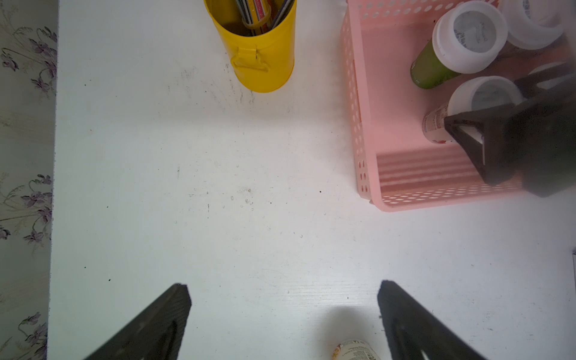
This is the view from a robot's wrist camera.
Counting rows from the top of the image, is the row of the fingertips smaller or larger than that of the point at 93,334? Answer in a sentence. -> The row number is smaller for the fingertips.
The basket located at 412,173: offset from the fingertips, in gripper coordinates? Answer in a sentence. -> The gripper should go 18.5 cm right, 3.9 cm down and 20.0 cm forward.
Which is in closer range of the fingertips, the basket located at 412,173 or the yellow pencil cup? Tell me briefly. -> It's the yellow pencil cup that's closer.
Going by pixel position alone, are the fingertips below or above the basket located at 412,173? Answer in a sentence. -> The fingertips appear below the basket located at 412,173 in the picture.
